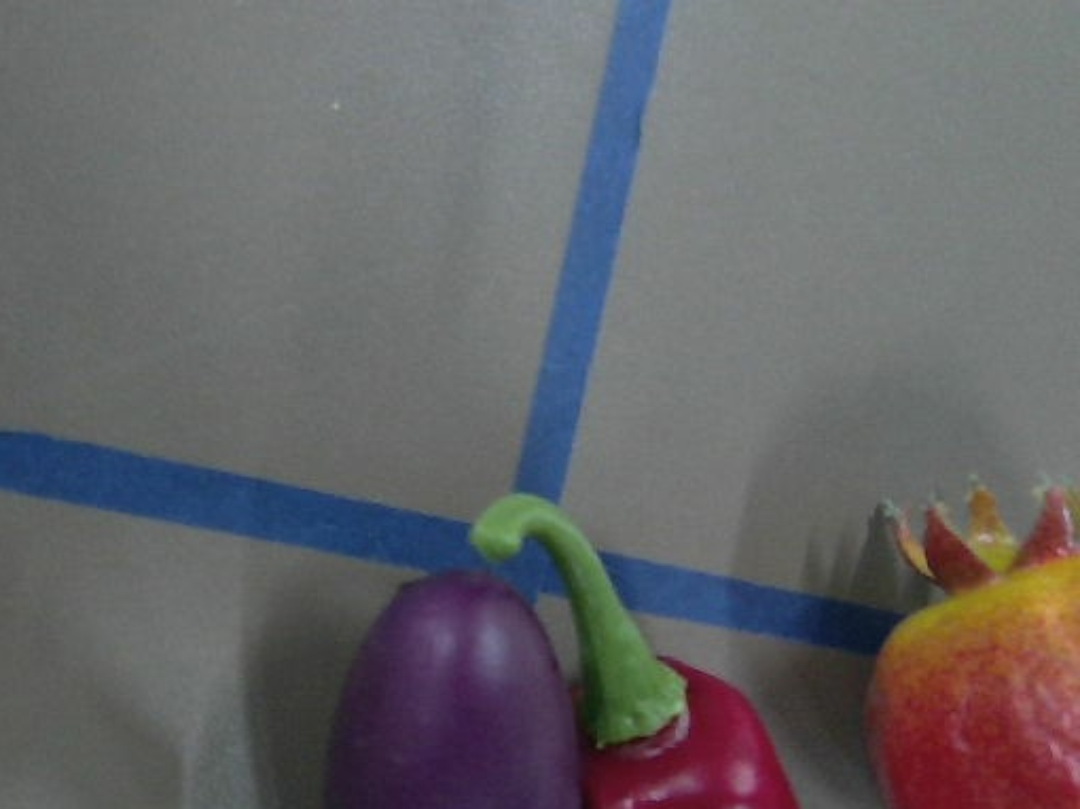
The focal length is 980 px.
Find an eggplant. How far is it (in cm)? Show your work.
Location: (452, 807)
Edge pixels: (331, 742), (577, 742)
Span in pixels = 577 - 331 = 246 px
Real span ≈ 3.8 cm
Distance from the camera = focal length · real span / span in pixels = 980 · 3.8 / 246 = 15.1 cm
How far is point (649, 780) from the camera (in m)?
0.155
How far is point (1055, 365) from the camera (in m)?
0.211
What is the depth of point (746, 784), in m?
0.156
